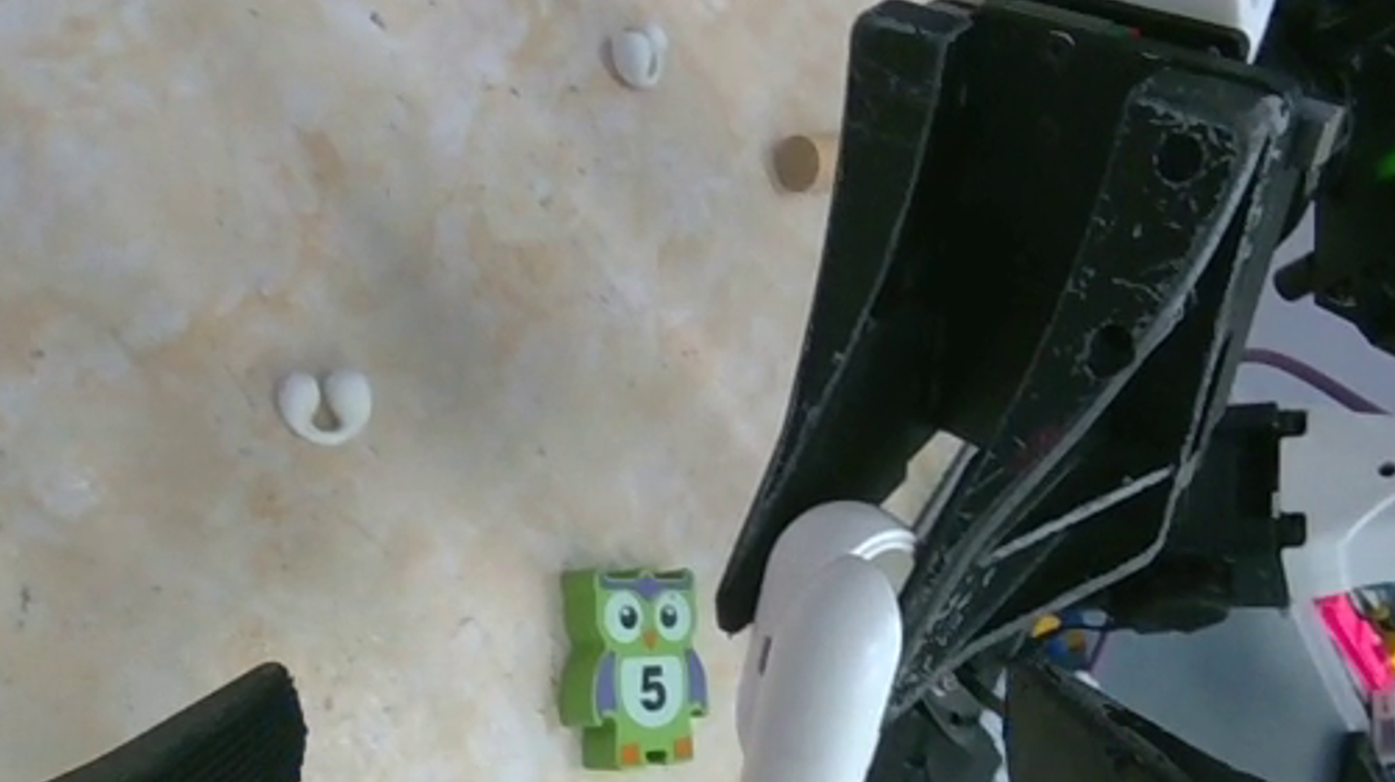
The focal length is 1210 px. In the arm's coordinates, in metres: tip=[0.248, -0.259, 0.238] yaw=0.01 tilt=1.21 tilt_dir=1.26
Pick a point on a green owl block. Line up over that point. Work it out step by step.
Green owl block: at (630, 680)
Where the gripper would land: (104, 755)
Gap right in the image ≈ 0.166 m
Gap up in the image ≈ 0.030 m
Image right, in the arm's axes = (cos(yaw), sin(yaw)) = (cos(0.01), sin(0.01)) = (1.000, 0.010)
Image up, in the arm's axes = (-sin(yaw), cos(yaw)) = (-0.010, 1.000)
Move = gap right × image right + gap up × image up = 0.166 × (1.000, 0.010) + 0.030 × (-0.010, 1.000) = (0.166, 0.032) m
Goal = tip + move = (0.248, -0.259) + (0.166, 0.032) = (0.414, -0.227) m
Distance to move = √(0.166² + 0.032²) = 0.169 m
Lined up before moving (within 0.02 m)? 0.169 ≥ 0.02, so no
